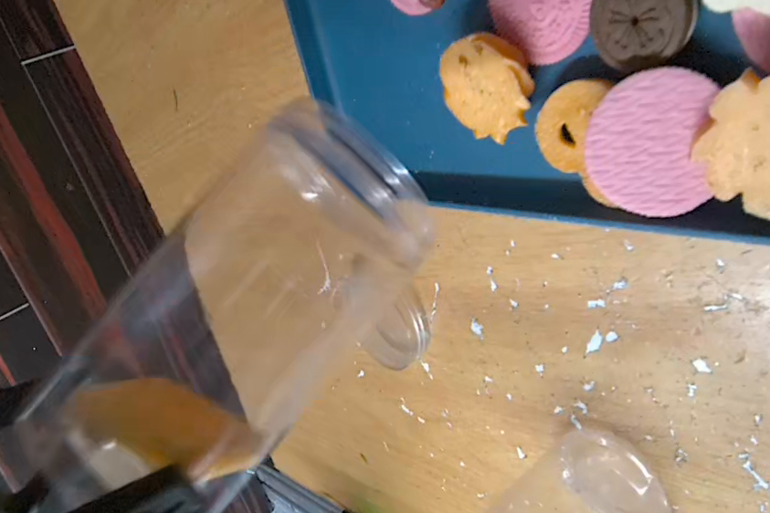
[request] I'm wondering whether the orange cookie near <486, 81> is less wide than 70 mm.
[reply] yes
[request] Depth estimate for the yellow cookie near <565, 112>, please. Tell me briefly.
[reply] The depth of the yellow cookie near <565, 112> is 222 mm.
